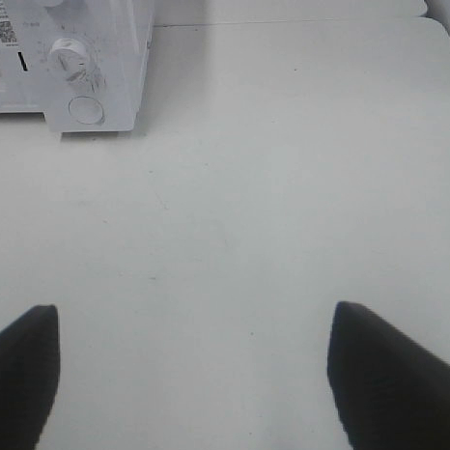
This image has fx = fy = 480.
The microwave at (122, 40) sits fifteen inches from the gripper's fingertips.
